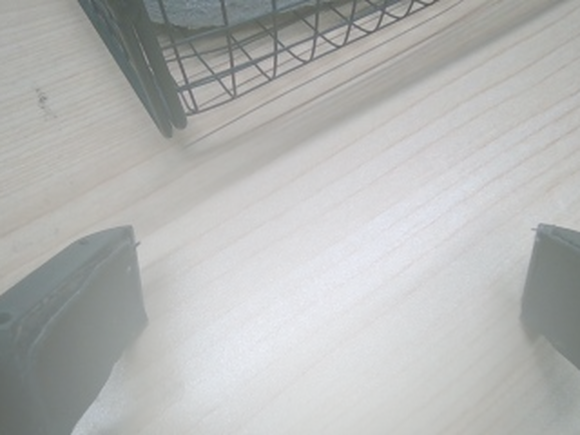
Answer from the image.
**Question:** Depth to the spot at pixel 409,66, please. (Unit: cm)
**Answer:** 13.5 centimetres

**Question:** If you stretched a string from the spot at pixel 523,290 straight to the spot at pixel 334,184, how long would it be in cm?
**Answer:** 5.6 centimetres

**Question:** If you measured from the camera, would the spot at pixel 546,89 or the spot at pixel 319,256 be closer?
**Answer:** the spot at pixel 319,256

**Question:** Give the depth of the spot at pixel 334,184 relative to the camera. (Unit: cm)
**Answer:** 11.3 centimetres

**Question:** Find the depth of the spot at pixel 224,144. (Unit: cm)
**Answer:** 12.0 centimetres

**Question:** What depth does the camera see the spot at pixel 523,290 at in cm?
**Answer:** 10.0 centimetres

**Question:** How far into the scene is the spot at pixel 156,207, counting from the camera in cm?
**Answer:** 11.0 centimetres

